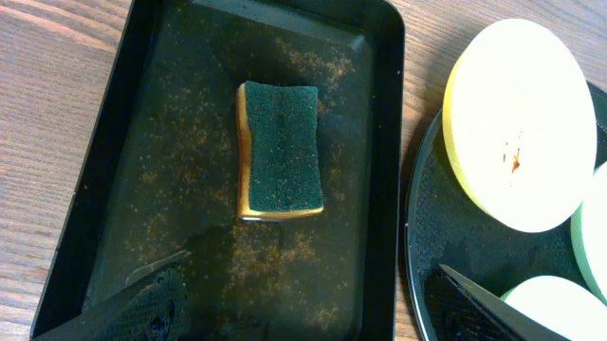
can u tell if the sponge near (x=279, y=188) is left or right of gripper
left

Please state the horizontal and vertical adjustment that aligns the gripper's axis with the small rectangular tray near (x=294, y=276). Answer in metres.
left by 0.007, then down by 0.088

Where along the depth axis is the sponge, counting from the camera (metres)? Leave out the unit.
0.198

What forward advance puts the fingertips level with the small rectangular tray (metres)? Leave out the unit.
0.090

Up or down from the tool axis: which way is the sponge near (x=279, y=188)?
down

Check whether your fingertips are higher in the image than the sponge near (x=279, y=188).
no

